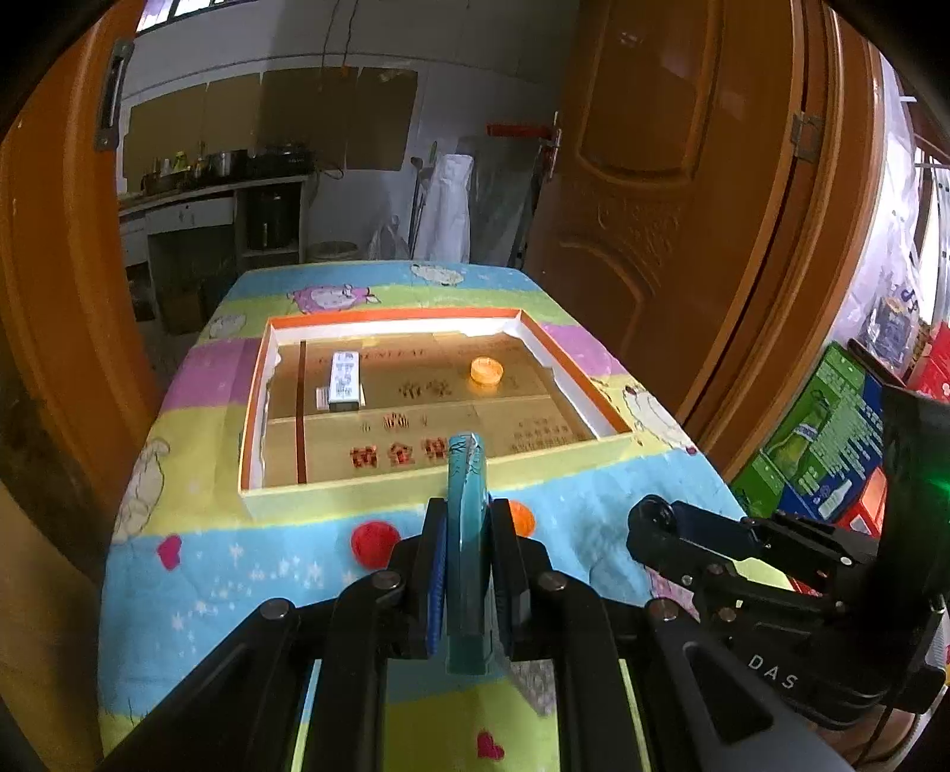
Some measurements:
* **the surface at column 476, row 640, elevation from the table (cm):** 9.7
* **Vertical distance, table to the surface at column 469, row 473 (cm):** 11.3
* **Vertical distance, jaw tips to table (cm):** 9.5
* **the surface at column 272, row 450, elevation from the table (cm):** 0.0
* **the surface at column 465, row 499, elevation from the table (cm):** 11.2
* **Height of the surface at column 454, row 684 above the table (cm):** 0.0
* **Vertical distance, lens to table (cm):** 20.6
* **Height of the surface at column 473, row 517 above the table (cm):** 11.1
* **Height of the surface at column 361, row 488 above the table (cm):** 2.6
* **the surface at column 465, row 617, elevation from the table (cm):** 10.0
